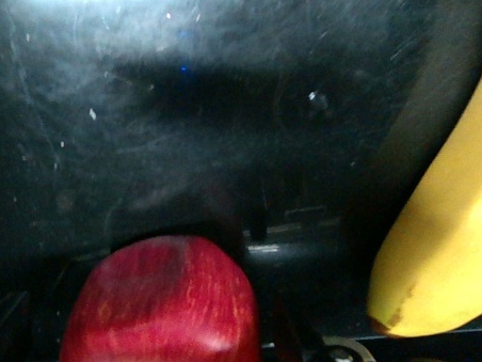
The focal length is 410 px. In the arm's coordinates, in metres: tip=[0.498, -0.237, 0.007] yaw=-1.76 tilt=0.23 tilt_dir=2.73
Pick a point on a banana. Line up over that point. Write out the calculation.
Banana: pixel (465, 234)
Where the gripper would land: (158, 276)
Offset right in the picture ≈ 0.102 m
Offset up in the picture ≈ 0.041 m
Picture right, in the arm's axes = (cos(yaw), sin(yaw)) = (cos(-1.76), sin(-1.76)) = (-0.188, -0.982)
Picture up, in the arm's axes = (-sin(yaw), cos(yaw)) = (0.982, -0.188)
Move = offset right × picture right + offset up × picture up = 0.102 × (-0.188, -0.982) + 0.041 × (0.982, -0.188) = (0.021, -0.108) m
Goal = tip + move = (0.498, -0.237) + (0.021, -0.108) = (0.519, -0.345) m
Length of the move = √(0.021² + (-0.108)²) = 0.110 m
Lined up before moving (within 0.02 m)? 0.110 ≥ 0.02, so no
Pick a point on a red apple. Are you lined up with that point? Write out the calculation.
Red apple: pixel (156, 311)
Where the gripper would land: (158, 276)
Offset right in the picture ≈ 0.006 m
Offset up in the picture ≈ 0.028 m (as if seen from straight overhead; perspective puts the point's pixel below the landing spot)
Picture right, in the arm's axes = (cos(yaw), sin(yaw)) = (cos(-1.76), sin(-1.76)) = (-0.188, -0.982)
Picture up, in the arm's axes = (-sin(yaw), cos(yaw)) = (0.982, -0.188)
Move = offset right × picture right + offset up × picture up = 0.006 × (-0.188, -0.982) + 0.028 × (0.982, -0.188) = (0.026, -0.011) m
Goal = tip + move = (0.498, -0.237) + (0.026, -0.011) = (0.524, -0.248) m
Length of the move = √(0.026² + (-0.011)²) = 0.028 m
Lined up (within 0.02 m)? 0.028 ≥ 0.02, so no
